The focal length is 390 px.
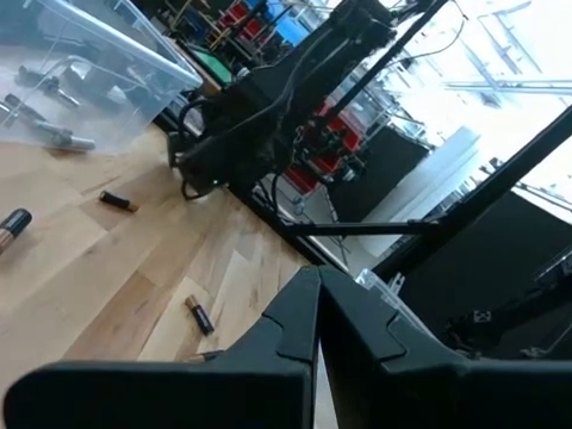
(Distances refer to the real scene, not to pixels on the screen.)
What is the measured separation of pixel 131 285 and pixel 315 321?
324mm

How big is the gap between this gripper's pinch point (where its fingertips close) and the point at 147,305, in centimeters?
28.8

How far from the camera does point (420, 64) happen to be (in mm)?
5222

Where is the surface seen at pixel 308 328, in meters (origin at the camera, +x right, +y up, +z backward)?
(0.004, -0.020, -0.068)

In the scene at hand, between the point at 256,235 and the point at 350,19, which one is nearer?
the point at 350,19

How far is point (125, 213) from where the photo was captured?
0.438 m

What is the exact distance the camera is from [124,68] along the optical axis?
1.215 ft

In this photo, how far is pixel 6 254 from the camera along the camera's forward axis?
281 millimetres

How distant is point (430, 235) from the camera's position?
815 millimetres

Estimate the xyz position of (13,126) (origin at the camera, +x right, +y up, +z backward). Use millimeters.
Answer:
(-257, 83, -362)

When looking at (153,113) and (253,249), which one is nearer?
(153,113)

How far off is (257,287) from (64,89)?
1.109 feet

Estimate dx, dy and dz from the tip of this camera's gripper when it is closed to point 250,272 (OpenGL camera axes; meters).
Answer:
(-0.063, -0.066, -0.464)

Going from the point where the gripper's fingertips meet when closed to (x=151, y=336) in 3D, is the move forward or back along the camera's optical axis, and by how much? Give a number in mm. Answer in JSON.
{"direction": "forward", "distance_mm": 219}

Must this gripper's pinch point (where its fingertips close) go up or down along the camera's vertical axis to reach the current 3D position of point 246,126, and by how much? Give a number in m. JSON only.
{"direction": "up", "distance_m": 0.132}

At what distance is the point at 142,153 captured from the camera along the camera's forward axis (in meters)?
0.598

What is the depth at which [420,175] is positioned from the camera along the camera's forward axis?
4.759m

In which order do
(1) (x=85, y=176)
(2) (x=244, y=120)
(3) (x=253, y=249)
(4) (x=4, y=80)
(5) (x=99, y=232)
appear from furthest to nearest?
(3) (x=253, y=249), (2) (x=244, y=120), (1) (x=85, y=176), (5) (x=99, y=232), (4) (x=4, y=80)

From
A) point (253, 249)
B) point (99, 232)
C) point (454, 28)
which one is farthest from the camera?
point (454, 28)

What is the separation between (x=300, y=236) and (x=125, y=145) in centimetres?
42.8

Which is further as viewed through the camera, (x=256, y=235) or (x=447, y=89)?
(x=447, y=89)

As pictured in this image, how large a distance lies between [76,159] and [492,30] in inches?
211.60

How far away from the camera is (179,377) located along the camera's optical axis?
3.4cm

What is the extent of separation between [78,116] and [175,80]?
109 millimetres

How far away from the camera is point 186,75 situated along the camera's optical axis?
0.426 meters

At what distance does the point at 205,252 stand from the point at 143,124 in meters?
0.181

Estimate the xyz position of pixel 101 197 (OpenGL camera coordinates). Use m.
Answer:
(-0.202, 0.019, -0.422)
